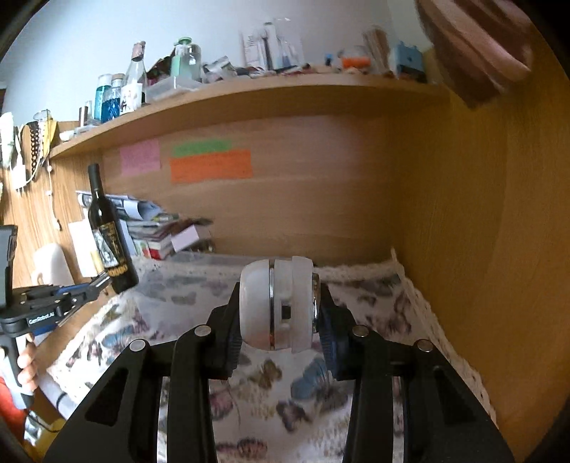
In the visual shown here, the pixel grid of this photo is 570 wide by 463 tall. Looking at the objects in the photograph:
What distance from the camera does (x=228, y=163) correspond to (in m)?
0.46

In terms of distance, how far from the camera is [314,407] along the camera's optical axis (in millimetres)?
184

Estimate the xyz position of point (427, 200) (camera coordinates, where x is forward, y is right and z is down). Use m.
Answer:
(0.289, 0.234, -0.056)

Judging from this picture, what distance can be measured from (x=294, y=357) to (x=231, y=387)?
0.09m

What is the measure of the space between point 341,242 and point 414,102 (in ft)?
1.11

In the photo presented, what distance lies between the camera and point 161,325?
305 mm

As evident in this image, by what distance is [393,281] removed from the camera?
1.246 ft

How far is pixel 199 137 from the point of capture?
43.8cm

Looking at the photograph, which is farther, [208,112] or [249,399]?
[208,112]

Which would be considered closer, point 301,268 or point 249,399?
point 301,268

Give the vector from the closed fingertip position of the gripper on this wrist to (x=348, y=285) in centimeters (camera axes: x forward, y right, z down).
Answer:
(27.3, 13.2, 5.8)

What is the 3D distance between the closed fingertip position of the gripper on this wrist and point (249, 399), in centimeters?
16.9

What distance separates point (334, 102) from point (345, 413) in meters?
0.41

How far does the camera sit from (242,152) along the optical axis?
0.45 meters

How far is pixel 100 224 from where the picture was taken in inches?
13.11

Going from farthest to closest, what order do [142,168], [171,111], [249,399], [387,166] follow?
1. [142,168]
2. [387,166]
3. [171,111]
4. [249,399]

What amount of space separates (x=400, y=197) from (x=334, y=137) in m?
0.18

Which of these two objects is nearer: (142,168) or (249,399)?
(249,399)

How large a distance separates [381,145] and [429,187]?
0.17 m

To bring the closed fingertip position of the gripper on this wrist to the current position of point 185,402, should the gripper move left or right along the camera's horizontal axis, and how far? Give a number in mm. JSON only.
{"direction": "left", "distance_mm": 27}

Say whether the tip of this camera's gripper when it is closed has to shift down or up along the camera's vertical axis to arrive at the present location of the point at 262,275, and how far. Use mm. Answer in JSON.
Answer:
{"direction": "up", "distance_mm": 19}

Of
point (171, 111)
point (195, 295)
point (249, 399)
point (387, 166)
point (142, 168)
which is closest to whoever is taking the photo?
point (249, 399)

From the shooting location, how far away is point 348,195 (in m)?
0.45

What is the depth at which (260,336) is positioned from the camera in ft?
0.29

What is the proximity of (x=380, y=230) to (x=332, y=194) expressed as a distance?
0.14 meters

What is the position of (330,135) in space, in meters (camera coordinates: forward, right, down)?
(0.413, 0.104, -0.207)

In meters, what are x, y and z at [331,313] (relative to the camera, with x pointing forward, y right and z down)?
(0.090, 0.023, 0.034)
